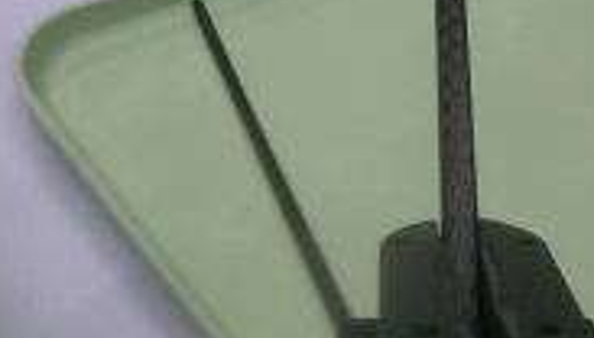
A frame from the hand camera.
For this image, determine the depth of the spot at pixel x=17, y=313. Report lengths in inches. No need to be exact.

8

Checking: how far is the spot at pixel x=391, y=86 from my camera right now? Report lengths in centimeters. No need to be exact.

28

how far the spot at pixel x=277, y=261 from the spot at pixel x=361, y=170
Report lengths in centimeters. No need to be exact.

5

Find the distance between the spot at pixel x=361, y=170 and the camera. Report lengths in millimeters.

253

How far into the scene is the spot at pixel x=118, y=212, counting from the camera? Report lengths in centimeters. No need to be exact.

22

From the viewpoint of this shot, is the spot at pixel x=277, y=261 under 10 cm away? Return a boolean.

false

